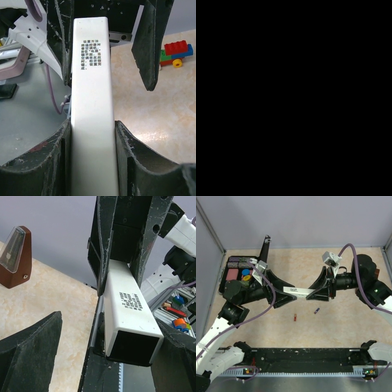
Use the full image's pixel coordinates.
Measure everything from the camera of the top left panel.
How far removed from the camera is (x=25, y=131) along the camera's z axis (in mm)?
668

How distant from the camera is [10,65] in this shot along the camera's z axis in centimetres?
83.1

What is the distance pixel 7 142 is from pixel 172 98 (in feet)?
1.810

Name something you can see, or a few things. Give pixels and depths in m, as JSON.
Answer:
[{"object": "remote control", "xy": [92, 78], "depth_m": 0.139}]

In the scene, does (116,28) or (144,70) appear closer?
(144,70)

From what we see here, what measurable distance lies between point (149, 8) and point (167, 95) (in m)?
0.432

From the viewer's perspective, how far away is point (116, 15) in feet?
0.708

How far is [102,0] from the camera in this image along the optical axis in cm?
19.8

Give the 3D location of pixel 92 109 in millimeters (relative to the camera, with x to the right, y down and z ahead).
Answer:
(-3, 7, 129)

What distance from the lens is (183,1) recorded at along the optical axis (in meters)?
0.675

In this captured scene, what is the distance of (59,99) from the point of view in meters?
0.707

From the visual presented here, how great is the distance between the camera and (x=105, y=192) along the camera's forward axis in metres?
0.108

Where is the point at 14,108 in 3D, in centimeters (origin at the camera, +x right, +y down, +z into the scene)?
(-31.7, 3.9, 75.2)

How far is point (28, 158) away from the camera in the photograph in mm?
80

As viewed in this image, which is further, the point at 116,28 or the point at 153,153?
the point at 116,28

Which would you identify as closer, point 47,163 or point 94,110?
point 47,163

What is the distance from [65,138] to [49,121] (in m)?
0.571

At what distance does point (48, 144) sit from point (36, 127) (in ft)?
1.969
